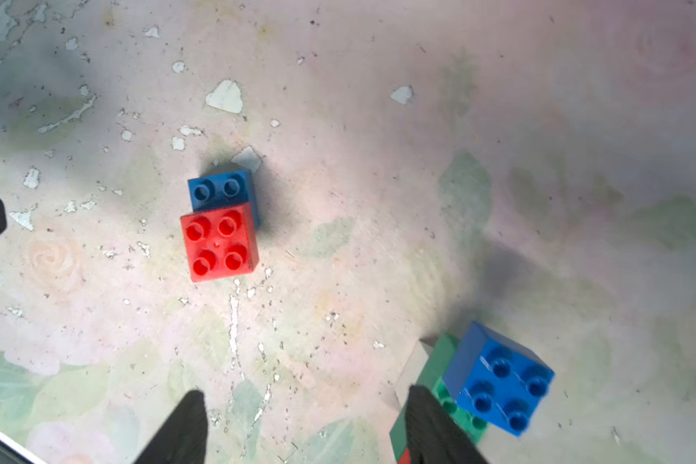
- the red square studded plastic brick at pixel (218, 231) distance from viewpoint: 18 centimeters
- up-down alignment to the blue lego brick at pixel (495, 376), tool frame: 4 centimeters down
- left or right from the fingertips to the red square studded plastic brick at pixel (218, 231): Left
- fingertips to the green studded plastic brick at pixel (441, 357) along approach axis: 7 centimeters
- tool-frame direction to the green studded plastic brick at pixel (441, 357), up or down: Down
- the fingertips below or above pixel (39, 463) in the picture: Above
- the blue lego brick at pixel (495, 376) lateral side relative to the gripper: Right
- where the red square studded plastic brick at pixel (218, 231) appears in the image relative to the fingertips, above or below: Above
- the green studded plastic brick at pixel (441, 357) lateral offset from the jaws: 7 centimeters to the right
